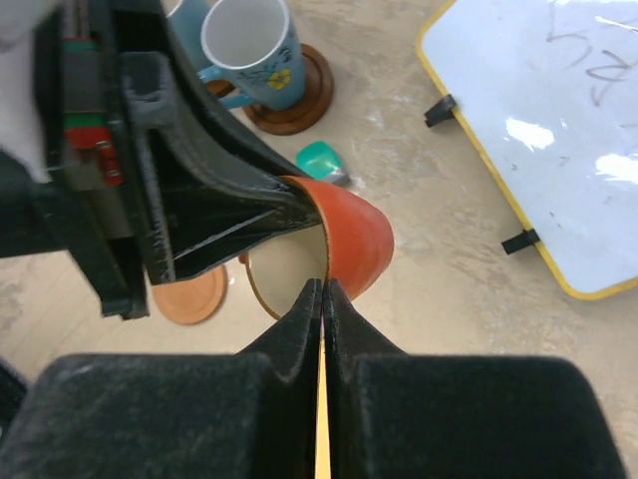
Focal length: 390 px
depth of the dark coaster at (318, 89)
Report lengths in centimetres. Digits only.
43
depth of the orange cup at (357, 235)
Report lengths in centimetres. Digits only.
16
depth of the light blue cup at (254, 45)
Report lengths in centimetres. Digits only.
39
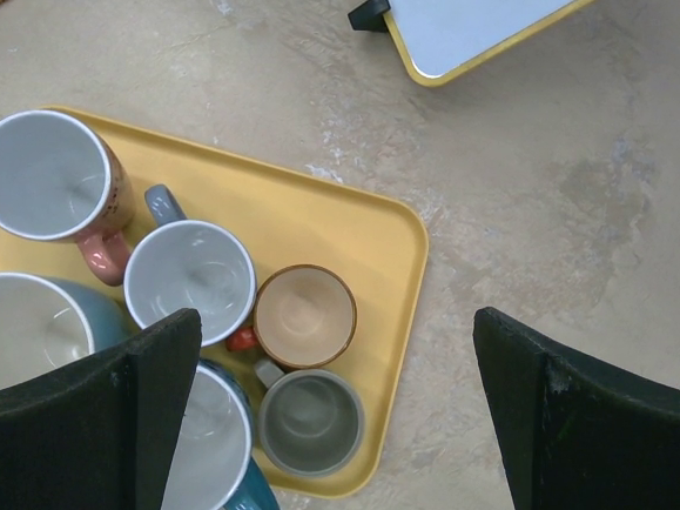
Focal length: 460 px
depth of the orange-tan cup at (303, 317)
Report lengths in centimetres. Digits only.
33
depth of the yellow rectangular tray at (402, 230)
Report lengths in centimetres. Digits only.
36
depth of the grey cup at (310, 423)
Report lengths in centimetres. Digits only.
33
